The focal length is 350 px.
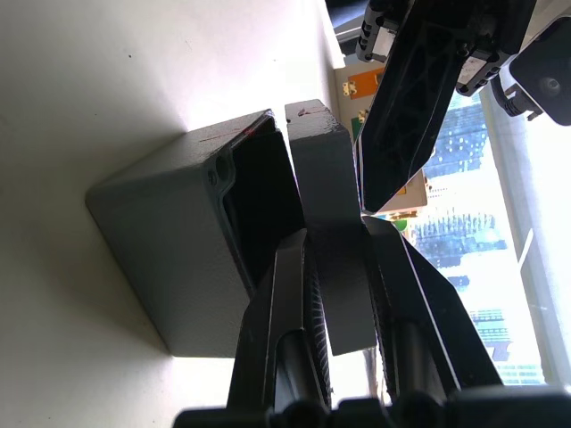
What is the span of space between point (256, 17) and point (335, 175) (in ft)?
0.730

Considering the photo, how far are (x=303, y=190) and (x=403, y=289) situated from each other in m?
0.034

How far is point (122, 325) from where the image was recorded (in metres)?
0.102

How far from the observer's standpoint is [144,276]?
10.4 centimetres

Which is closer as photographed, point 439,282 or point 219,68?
point 439,282

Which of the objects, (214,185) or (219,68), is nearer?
(214,185)

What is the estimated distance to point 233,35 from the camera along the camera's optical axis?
20.9 cm

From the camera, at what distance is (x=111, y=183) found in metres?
0.094

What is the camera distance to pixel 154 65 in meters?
0.129

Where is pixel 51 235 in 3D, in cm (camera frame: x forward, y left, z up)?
(8.4, 5.8, -0.6)

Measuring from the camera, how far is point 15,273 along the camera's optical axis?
0.077 m

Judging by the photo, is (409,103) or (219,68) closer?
(409,103)

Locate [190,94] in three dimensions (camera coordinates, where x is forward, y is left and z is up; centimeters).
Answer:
(15.3, 4.2, 5.2)

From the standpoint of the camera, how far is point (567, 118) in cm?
15.0

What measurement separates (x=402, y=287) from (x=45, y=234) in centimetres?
8.3

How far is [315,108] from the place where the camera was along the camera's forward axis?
119 mm

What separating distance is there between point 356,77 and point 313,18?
5.88 inches

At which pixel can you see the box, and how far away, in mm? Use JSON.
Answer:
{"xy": [174, 254], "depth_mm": 99}
